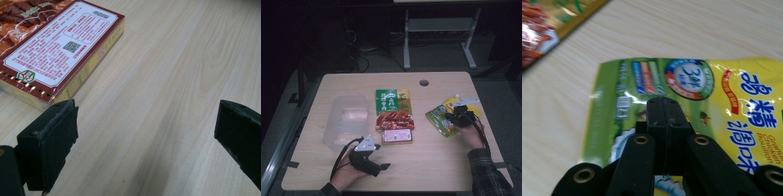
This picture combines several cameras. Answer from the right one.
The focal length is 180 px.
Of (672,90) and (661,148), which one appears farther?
(672,90)

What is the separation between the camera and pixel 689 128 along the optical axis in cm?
7.5

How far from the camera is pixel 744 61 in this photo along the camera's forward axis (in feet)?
0.528

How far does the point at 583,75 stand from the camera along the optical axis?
0.533ft

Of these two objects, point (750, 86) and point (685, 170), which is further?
point (750, 86)

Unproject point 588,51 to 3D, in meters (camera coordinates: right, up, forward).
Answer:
(-0.065, 0.047, 0.177)

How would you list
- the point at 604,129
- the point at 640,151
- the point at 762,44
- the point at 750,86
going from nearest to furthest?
the point at 640,151, the point at 604,129, the point at 750,86, the point at 762,44

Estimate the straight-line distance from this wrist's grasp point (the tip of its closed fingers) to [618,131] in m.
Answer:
0.031

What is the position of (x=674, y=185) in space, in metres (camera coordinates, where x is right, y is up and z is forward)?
(0.011, -0.045, 0.092)

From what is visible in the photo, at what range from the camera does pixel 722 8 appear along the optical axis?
0.222 meters

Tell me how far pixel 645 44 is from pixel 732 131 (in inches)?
4.61

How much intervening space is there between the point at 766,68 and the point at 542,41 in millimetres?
213

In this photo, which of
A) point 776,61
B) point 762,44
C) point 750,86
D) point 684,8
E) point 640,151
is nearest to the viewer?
point 640,151

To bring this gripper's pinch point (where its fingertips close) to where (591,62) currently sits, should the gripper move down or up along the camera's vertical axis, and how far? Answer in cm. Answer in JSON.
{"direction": "up", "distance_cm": 4.1}

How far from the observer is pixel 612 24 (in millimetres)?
199

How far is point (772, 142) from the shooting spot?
0.129 metres

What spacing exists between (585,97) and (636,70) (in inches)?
2.01

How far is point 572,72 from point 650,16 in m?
0.111

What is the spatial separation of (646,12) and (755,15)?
131mm

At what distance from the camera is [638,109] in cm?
12.6

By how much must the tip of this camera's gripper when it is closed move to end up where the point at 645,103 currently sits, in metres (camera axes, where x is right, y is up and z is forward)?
(-0.008, 0.003, 0.016)

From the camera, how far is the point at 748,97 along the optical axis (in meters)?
0.143

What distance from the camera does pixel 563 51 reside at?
0.574 feet

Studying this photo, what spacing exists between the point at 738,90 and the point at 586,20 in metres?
0.174

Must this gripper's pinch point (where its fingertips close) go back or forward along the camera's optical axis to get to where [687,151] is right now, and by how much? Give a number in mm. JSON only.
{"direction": "back", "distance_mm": 42}

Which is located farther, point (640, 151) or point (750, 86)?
point (750, 86)

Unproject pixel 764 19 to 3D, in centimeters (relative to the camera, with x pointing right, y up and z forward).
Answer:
(13.1, 9.2, 21.4)
